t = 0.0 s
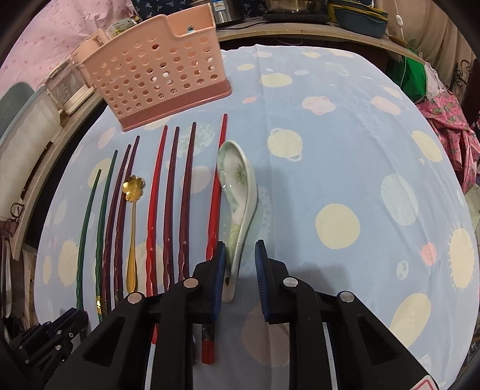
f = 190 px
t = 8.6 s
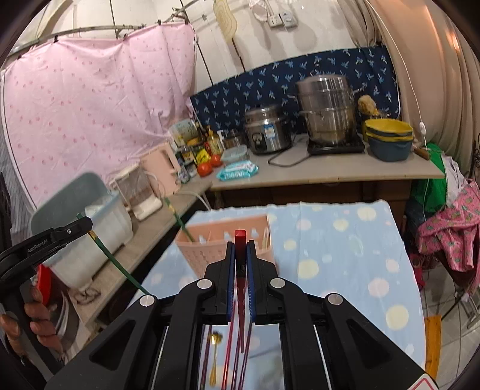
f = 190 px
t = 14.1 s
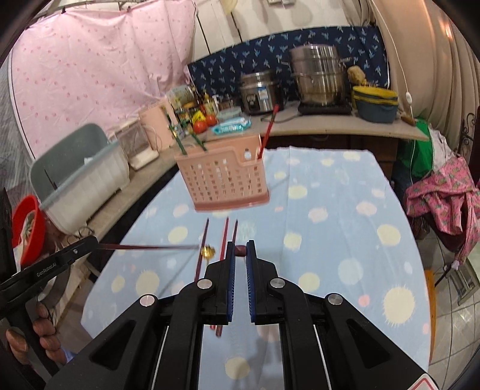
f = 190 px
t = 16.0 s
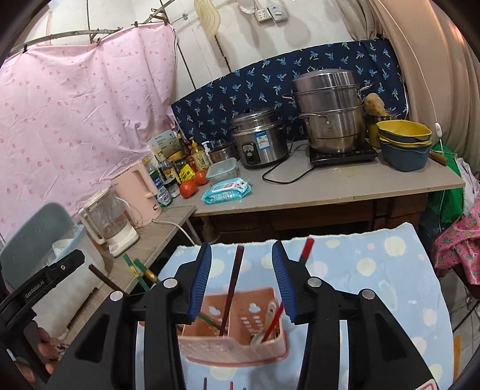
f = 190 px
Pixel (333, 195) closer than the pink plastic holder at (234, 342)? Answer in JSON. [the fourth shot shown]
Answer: {"estimate": false}
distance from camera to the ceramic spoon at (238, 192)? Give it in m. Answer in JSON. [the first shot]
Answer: {"estimate_m": 0.141}
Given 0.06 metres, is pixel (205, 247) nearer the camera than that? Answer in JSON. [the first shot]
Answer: {"estimate": false}
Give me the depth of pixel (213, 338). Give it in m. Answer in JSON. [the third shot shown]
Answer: {"estimate_m": 0.219}
